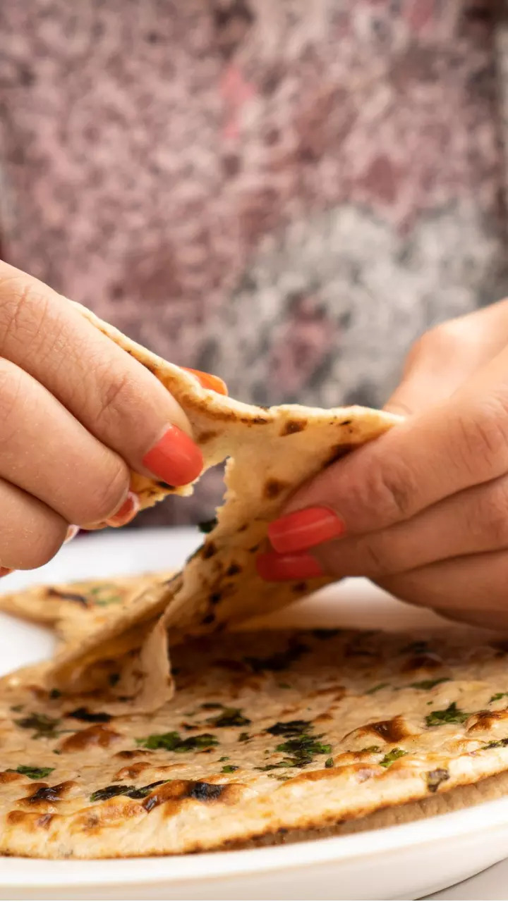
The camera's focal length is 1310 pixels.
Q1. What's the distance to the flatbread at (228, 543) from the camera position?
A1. Approx. 26.8 cm.

